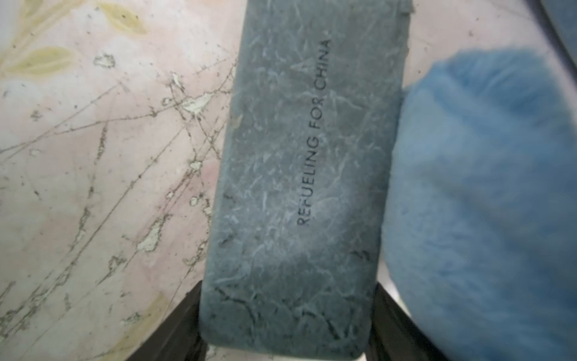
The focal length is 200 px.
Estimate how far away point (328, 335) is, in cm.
7.4
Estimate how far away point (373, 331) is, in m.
0.08
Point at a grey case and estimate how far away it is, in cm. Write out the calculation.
Position in the image: (275, 175)
Opposite edges: (221, 160), (387, 183)
Apparent size = √((387 − 221)² + (183 − 160)²) = 168 px
Actual size ≈ 6.3 cm
Distance = focal length × actual size ÷ apparent size = 200 × 6.3 ÷ 168 = 7.5 cm
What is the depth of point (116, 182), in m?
0.10
